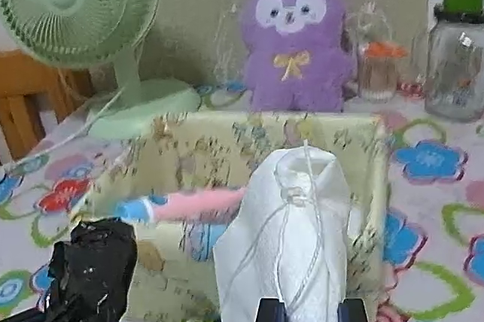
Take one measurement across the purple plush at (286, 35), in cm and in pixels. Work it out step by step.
Physical size ≈ 12.9 cm
Edges: (242, 37), (342, 33)
Size in pixels = √((342 - 242)² + (37 - 33)²) = 100 px
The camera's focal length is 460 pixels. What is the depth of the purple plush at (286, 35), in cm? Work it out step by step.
Distance from the camera = focal length · physical size / size in pixels = 460 · 12.9 / 100 = 59.3 cm
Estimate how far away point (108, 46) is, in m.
0.49
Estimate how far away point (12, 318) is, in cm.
13.4
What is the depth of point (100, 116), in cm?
59.6
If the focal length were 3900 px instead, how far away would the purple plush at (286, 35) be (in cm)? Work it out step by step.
Distance from the camera = focal length · physical size / size in pixels = 3900 · 12.9 / 100 = 503.1 cm
